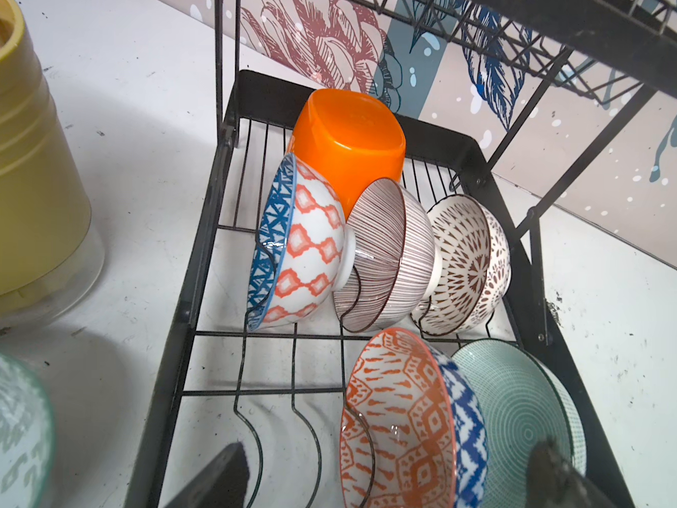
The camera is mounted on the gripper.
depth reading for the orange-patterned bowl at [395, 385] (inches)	9.4
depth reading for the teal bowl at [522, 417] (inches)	7.8
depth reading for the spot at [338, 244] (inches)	8.6
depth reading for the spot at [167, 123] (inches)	15.5
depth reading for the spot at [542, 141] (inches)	19.7
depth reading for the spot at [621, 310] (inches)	16.0
